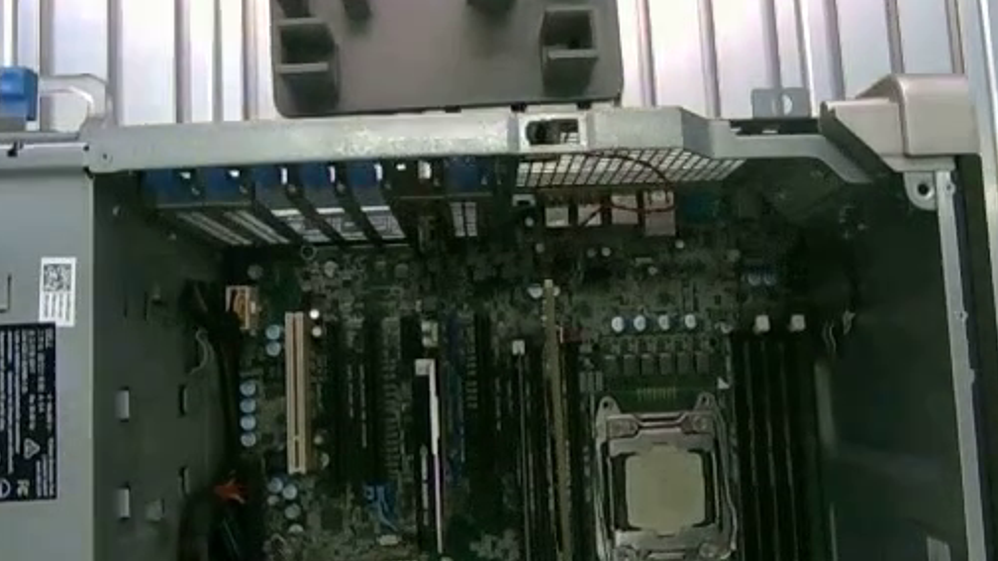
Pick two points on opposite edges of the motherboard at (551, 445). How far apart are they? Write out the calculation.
Physical span: about 30.6 cm
Edge pixels: (263, 469), (814, 424)
Apparent span = sqrt((814 - 263)^2 + (469 - 424)^2) = 553 px
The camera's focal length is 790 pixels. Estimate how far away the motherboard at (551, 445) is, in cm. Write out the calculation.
Depth = focal length * physical span / apparent span = 790 * 30.6 / 553 = 43.7 cm
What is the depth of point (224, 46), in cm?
46.7
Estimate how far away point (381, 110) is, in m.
0.462
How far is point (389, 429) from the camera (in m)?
0.430
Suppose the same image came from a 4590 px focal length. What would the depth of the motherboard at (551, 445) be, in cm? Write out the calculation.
Depth = focal length * physical span / apparent span = 4590 * 30.6 / 553 = 254.0 cm
